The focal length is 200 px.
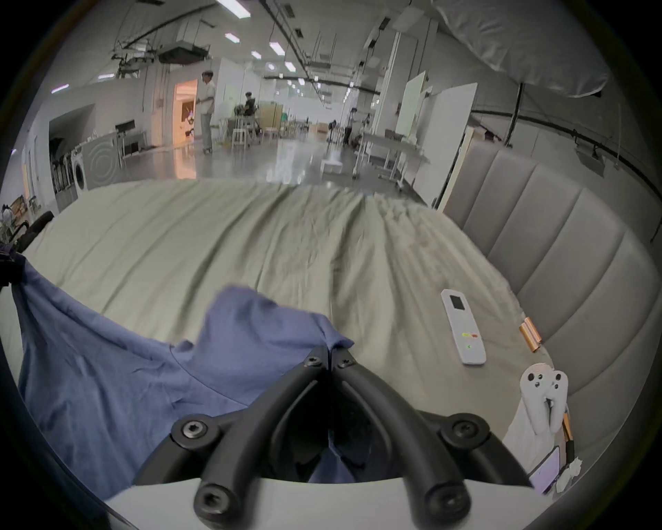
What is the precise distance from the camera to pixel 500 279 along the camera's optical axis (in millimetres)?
397

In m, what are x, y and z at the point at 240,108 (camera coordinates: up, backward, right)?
(4.569, -4.113, -2.654)

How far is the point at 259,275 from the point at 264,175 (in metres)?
2.514

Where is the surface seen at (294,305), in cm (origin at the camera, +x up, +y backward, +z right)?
(-5.5, -26.0, -5.0)

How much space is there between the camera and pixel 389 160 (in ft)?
13.177

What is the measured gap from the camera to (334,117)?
5250 millimetres

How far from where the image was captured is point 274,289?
0.900ft

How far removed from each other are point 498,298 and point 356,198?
0.510 metres

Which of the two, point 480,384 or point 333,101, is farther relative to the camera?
point 333,101

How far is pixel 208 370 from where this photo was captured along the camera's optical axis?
0.446 ft

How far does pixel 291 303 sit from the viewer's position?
0.262 metres

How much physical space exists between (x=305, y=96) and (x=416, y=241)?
6.967 meters

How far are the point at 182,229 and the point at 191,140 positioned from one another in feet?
24.321

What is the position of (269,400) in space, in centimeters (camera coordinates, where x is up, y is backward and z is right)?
(-5.0, -5.9, -2.3)

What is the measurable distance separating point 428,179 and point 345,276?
2.728 m

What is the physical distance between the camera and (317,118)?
5247 millimetres

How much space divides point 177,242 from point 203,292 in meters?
0.157

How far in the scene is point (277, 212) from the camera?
45.3 cm

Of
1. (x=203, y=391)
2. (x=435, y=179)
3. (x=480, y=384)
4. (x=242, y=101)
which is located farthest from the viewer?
(x=242, y=101)

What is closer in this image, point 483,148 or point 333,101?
point 483,148

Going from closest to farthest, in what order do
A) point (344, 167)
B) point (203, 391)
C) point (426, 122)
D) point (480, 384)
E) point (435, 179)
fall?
point (203, 391), point (480, 384), point (435, 179), point (426, 122), point (344, 167)

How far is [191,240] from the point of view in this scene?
31.9 cm

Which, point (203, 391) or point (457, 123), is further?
point (457, 123)
